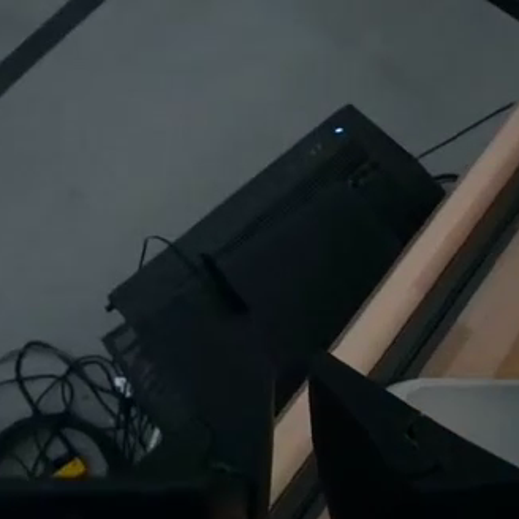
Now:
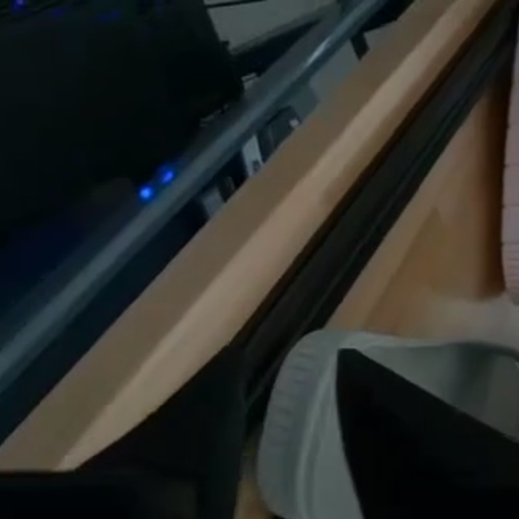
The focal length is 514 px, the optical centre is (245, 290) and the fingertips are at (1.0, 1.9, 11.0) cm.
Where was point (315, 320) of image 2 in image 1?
[398, 374]
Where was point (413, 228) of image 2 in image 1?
out of view
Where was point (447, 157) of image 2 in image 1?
out of view
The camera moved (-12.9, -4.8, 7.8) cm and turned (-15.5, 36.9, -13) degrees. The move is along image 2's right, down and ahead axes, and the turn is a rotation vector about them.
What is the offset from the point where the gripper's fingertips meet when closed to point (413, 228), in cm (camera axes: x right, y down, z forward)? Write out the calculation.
In image 1: out of view, so can't triangulate
Depth by eye ≈ 28.3 cm
Right of the camera = (x − centre x) × depth ÷ focal length = (413 − 245) × 28.3 ÷ 514 = 9.2 cm
Down from the camera = (y − centre y) × depth ÷ focal length = (228 − 290) × 28.3 ÷ 514 = -3.4 cm
Offset = (right, down, depth) − fingertips = (9.2, -3.4, 28.3) − (1.0, 1.9, 11.0) = (8.2, -5.3, 17.3) cm
Between the fingers? no
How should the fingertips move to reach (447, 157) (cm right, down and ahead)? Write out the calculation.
In image 1: out of view, so can't triangulate
Depth by eye ≈ 29.8 cm
Right of the camera = (x − centre x) × depth ÷ focal length = (447 − 245) × 29.8 ÷ 514 = 11.7 cm
Down from the camera = (y − centre y) × depth ÷ focal length = (157 − 290) × 29.8 ÷ 514 = -7.7 cm
Offset = (right, down, depth) − fingertips = (11.7, -7.7, 29.8) − (1.0, 1.9, 11.0) = (10.7, -9.6, 18.8) cm
Between the fingers? no
